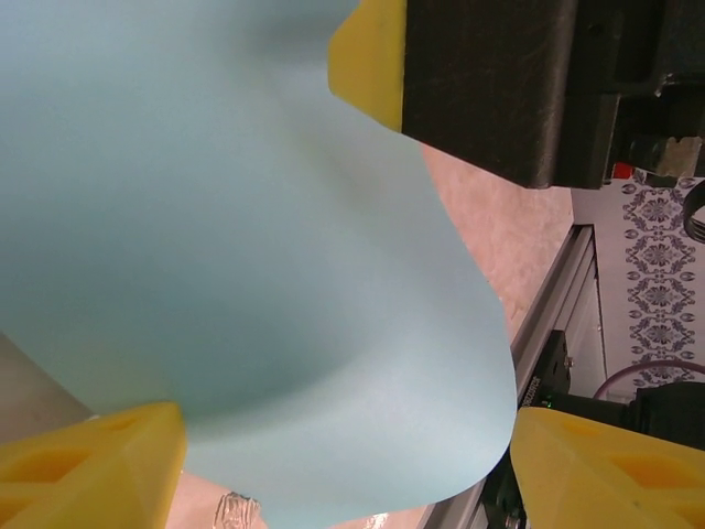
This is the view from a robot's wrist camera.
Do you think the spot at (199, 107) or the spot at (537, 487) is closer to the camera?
spot at (537, 487)
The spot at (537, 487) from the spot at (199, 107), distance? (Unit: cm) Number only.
12.1
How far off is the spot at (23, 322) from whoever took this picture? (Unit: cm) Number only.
8.8
